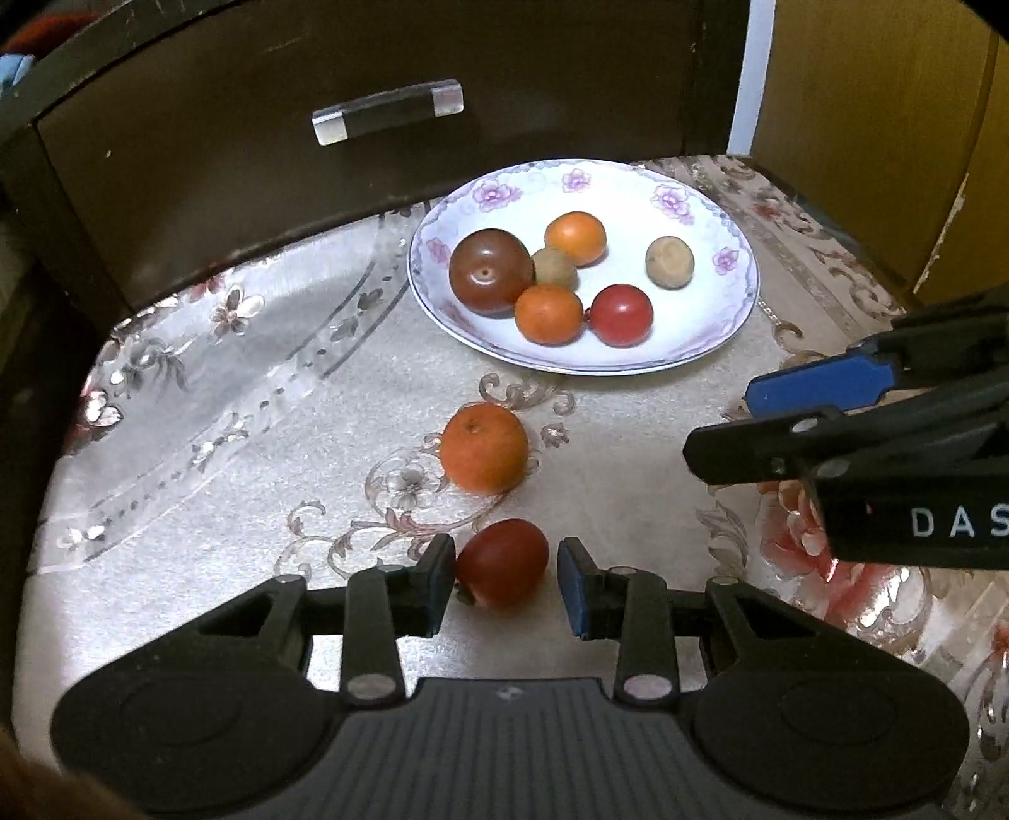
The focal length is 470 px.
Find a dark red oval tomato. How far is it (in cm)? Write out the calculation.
Location: (502, 565)
Endpoints: (471, 593), (541, 531)
Apparent size = sqrt((541 - 471)**2 + (593 - 531)**2) = 94 px
True size ~ 3.1 cm
Distance = focal length * true size / apparent size = 470 * 3.1 / 94 = 15.5 cm
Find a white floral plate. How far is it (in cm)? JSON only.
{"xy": [642, 206], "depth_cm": 26.3}
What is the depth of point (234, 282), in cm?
26.7
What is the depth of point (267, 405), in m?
0.220
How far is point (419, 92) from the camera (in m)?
0.219
